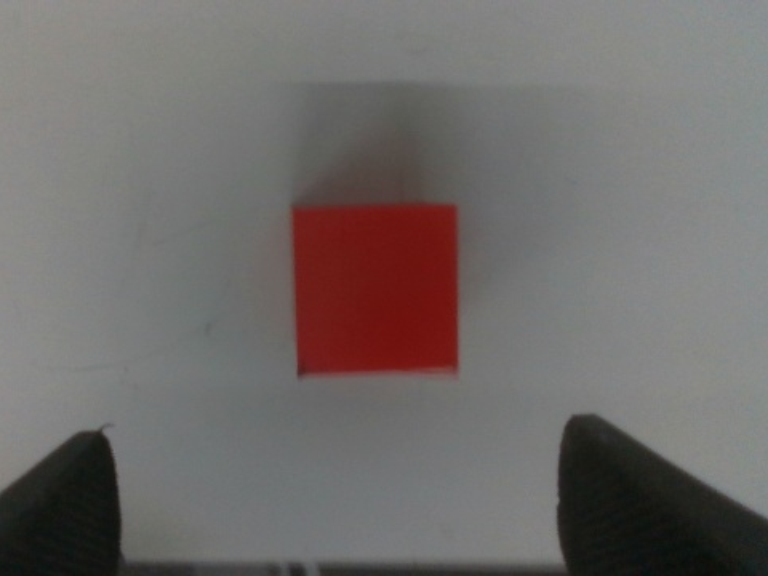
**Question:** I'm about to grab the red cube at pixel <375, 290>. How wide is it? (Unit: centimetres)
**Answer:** approx. 4.6 cm

